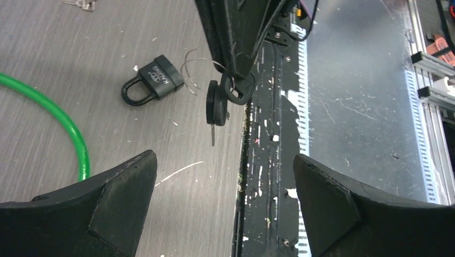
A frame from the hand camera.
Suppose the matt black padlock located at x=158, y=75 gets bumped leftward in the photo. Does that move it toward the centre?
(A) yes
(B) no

B

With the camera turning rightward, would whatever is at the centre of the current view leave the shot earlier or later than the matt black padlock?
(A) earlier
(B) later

B

